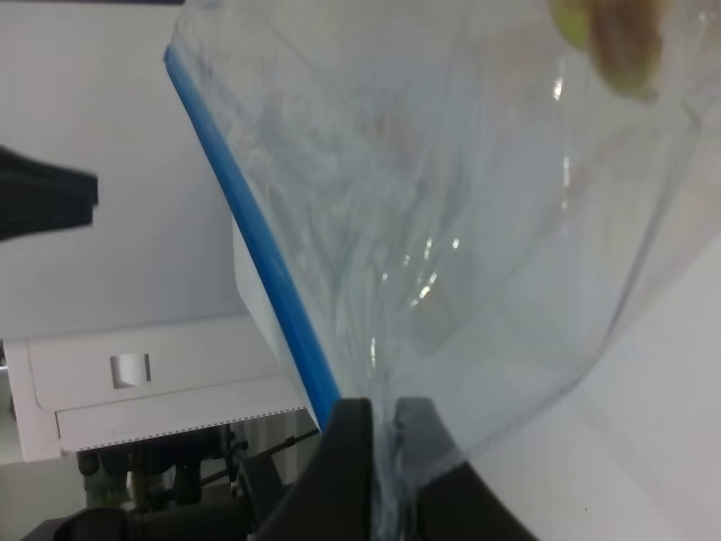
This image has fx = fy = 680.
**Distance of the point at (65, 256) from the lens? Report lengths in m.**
0.950 m

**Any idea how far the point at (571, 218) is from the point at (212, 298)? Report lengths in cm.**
88.8 cm

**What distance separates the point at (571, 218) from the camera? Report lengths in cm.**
24.4 cm

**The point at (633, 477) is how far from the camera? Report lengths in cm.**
22.9 cm

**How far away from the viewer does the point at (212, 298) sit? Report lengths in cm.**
107.4 cm

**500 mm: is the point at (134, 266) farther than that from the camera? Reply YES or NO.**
YES

